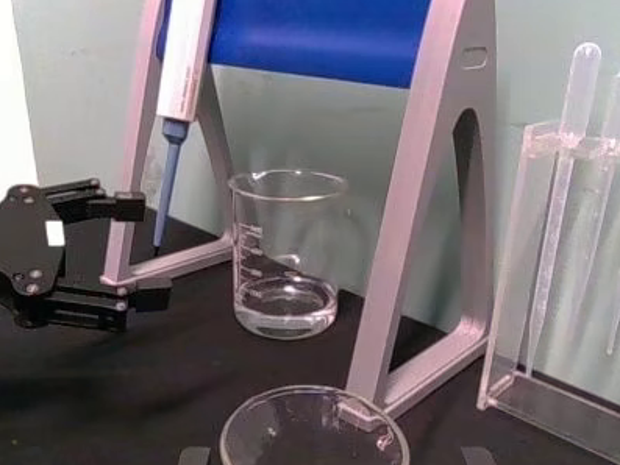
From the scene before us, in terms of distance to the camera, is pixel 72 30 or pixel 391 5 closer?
pixel 391 5

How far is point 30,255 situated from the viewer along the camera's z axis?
30.8 cm

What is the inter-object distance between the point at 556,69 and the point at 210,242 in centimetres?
41.0

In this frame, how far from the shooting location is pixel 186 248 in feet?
2.19

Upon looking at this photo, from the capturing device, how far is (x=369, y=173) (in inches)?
21.10

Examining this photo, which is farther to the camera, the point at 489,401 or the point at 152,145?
the point at 152,145

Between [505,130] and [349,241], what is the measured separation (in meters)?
0.18

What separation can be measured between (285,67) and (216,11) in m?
0.09

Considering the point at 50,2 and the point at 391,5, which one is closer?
the point at 391,5

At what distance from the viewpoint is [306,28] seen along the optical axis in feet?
1.34

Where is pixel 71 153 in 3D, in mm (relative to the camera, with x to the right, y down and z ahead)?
(-359, -118, 930)

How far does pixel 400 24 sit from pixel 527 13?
0.334ft

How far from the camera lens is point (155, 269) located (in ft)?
1.89

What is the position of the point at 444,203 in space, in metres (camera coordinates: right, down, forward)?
(0.104, -0.022, 0.482)

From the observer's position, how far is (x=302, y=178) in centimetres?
52.4

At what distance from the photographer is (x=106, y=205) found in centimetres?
36.7

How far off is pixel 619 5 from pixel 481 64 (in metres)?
0.09

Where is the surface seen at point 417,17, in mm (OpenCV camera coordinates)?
(61, -121, 355)

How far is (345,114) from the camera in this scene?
0.54 metres

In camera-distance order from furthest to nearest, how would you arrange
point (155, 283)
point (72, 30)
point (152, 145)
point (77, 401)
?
1. point (72, 30)
2. point (152, 145)
3. point (77, 401)
4. point (155, 283)

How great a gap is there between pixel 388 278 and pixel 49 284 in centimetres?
18.3

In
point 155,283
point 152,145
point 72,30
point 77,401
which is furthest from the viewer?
point 72,30

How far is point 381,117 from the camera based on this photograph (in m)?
0.51
